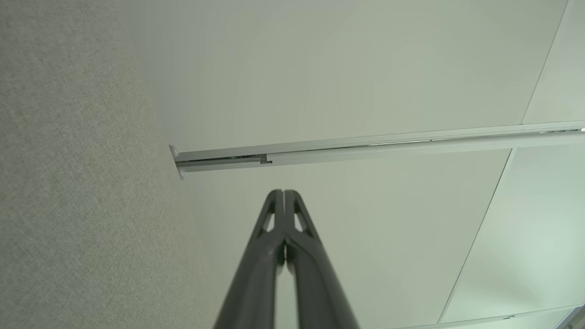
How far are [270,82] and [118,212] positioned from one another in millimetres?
502

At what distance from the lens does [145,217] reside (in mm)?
276

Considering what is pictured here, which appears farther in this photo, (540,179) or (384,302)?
(384,302)

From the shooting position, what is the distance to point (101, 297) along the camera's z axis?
7.62 inches

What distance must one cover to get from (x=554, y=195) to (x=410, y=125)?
63.8 centimetres

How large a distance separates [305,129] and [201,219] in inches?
17.74

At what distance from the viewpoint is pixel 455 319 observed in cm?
121.2

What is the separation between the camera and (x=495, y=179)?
854 mm

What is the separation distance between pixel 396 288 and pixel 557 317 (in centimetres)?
97.2

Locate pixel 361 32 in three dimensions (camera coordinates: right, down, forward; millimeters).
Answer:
(162, -309, 620)

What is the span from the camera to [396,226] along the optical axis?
3.029 feet

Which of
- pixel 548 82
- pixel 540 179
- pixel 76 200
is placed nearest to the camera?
pixel 76 200

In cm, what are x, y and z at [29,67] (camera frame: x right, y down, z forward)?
(-17.1, -6.3, 16.1)

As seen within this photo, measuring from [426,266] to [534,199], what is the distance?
453mm

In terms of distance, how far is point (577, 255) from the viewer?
1045 millimetres

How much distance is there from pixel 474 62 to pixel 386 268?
78.7 centimetres

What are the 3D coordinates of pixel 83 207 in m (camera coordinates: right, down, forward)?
(-0.160, 0.032, 0.190)

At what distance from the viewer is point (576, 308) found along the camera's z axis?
48.06 inches

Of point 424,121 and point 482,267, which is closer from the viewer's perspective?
point 424,121

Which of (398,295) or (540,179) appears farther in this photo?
(398,295)

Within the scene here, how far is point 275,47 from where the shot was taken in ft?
2.029

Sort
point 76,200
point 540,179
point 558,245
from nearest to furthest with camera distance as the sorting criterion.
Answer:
point 76,200, point 540,179, point 558,245

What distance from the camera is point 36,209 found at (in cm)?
15.1
